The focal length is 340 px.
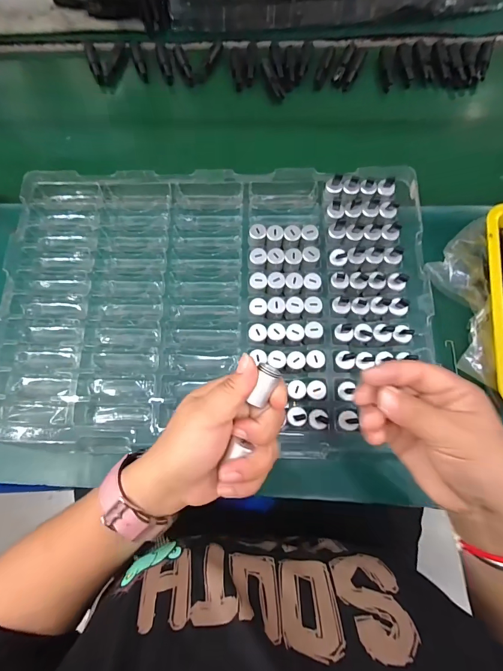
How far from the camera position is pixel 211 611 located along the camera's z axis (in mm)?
204

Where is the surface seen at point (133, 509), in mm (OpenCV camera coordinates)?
(-83, 123, 230)

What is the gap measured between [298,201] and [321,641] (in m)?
0.424

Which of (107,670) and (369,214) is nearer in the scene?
(107,670)

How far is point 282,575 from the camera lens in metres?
0.236

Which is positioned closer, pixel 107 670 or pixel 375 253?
pixel 107 670

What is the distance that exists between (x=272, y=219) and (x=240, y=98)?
0.789 feet

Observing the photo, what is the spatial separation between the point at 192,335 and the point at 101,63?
1.502ft

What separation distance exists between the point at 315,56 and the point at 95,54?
333 mm

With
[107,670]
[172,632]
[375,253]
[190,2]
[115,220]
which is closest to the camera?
[107,670]

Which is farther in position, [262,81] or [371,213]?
[262,81]

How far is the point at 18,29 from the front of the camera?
0.520 metres

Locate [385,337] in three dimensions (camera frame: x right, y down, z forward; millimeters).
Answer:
(138, 3, 366)

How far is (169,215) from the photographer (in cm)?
41.9

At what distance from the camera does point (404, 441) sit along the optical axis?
0.832 ft

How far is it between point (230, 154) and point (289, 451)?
481 millimetres

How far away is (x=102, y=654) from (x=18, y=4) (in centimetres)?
86.2

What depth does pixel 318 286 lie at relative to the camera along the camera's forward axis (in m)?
0.384

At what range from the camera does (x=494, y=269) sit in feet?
1.217

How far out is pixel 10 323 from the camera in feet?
1.211

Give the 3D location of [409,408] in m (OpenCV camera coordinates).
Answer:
(0.101, 0.048, 0.225)

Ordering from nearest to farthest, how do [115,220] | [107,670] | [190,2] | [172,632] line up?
[107,670] → [172,632] → [115,220] → [190,2]

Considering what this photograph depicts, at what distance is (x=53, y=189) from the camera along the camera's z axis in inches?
16.86
